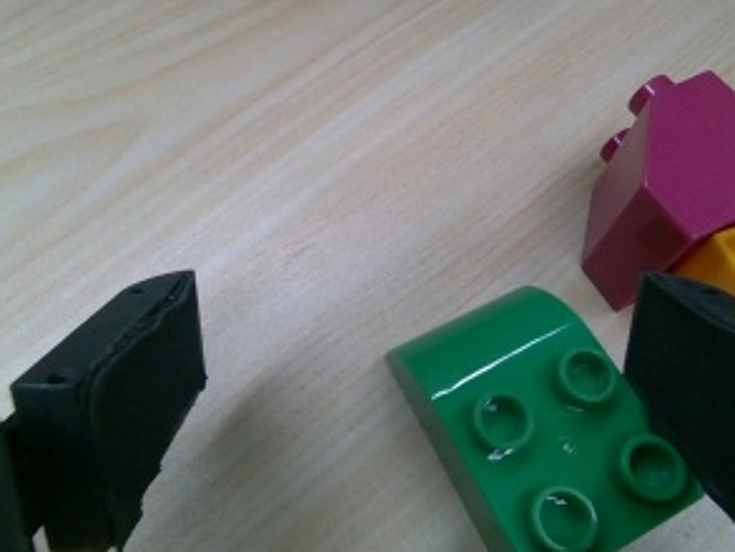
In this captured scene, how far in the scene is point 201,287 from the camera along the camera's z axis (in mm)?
123

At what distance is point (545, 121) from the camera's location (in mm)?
144

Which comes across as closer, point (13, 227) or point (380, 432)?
point (380, 432)

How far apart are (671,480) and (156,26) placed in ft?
0.560

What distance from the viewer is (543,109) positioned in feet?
0.479

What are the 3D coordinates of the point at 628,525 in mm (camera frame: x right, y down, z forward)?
(40, 39, 84)

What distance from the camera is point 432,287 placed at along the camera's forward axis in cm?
12.3

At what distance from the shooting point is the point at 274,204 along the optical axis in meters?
0.133

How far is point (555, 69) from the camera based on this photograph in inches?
6.01

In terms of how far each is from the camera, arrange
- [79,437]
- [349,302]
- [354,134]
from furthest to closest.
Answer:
1. [354,134]
2. [349,302]
3. [79,437]

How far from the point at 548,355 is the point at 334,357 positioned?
44mm

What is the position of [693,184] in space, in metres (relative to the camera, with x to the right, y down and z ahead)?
(0.059, -0.016, 0.097)

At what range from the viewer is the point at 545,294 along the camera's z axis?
0.334ft

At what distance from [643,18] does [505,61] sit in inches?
1.86

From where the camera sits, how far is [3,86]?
0.496 feet

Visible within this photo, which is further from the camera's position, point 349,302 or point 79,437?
point 349,302

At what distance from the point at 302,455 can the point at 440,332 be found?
0.119ft

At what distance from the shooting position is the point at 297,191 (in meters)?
0.134

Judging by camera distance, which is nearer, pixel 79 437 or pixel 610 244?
pixel 79 437

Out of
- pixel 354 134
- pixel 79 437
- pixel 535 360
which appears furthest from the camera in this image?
pixel 354 134

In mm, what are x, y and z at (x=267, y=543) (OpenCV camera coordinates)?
(-18, 49, 100)

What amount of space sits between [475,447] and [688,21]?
150 millimetres

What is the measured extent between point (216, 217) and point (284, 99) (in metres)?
0.040
